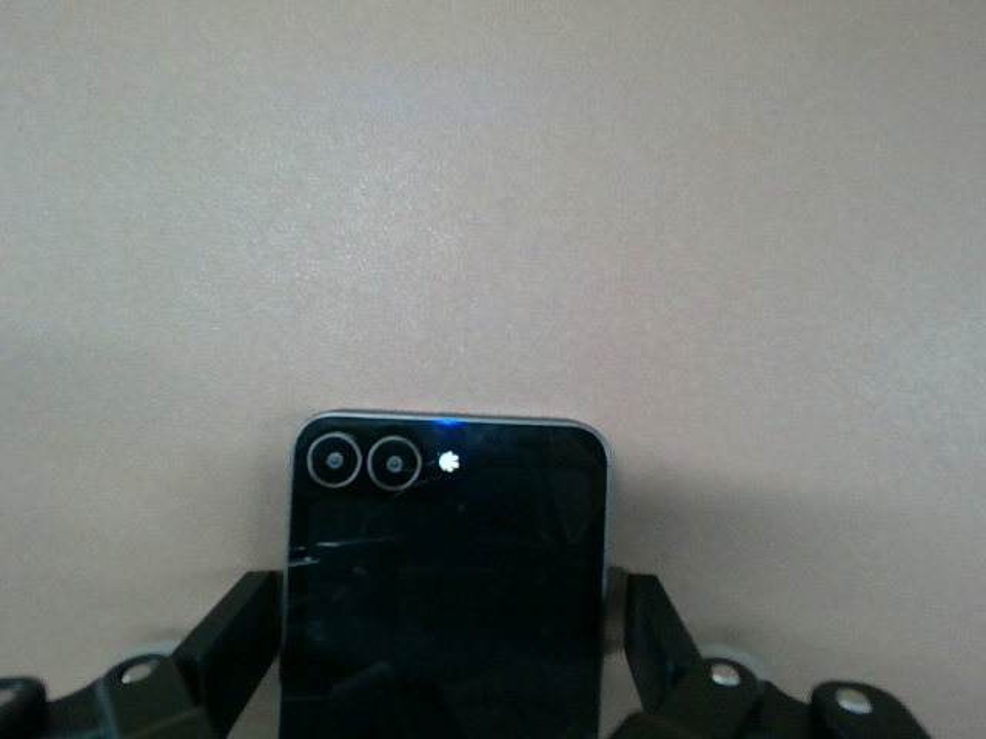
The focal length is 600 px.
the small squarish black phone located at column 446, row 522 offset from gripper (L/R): left 0.1 centimetres
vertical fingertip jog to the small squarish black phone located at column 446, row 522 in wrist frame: up 2.8 centimetres
